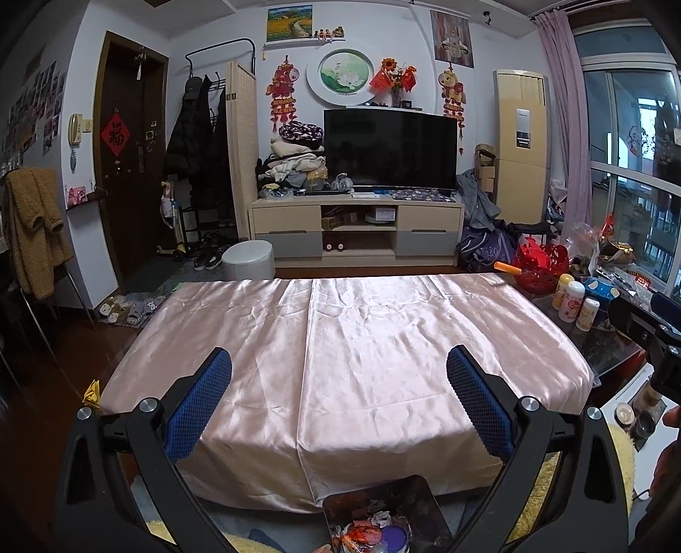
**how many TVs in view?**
One TV.

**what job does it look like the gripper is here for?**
Possibly tidying up or smoothing the cloth; not clear from one frame.

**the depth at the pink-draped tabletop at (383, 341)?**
Approximately 1.7 ft.

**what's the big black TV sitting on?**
The TV is on the long beige and grey cabinet against the wall.

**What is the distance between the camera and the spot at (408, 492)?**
Approximately 1.2 ft.

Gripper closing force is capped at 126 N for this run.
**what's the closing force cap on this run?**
The closing force is capped at 126 N.

